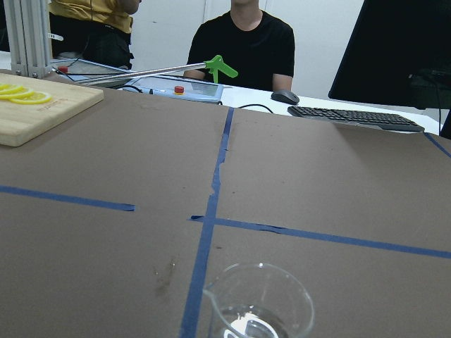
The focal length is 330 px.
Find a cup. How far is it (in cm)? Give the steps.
Location: (258, 301)
Edges: (210, 300), (311, 300)
Size in the image = 311 − 210 = 101 px
True size ≈ 7.6 cm
Depth = focal length × true size ÷ size in the image = 330 × 7.6 ÷ 101 = 24.8 cm
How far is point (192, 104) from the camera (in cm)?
64.8
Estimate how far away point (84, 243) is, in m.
0.259
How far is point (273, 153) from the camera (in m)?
0.480
